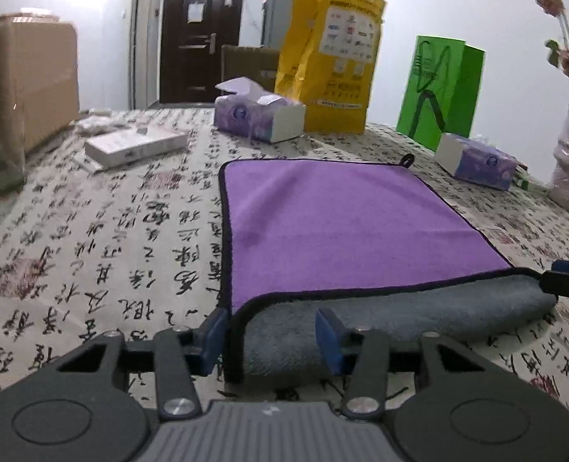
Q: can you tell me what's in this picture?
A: a folded purple and grey cloth with black edging lies on a table with a black and white floral pattern, with boxes and a yellow bag behind it and dark gripper fingers in front.
Q: Estimate the camera's range to the spot at pixel (198,52). Answer in a sentence.
A: It's about 152.9 inches away.
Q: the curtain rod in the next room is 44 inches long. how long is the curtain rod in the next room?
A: it's 44 inches long.
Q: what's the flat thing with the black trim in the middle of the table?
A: it's a folded piece of cloth.
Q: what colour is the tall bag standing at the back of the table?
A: it's yellow.
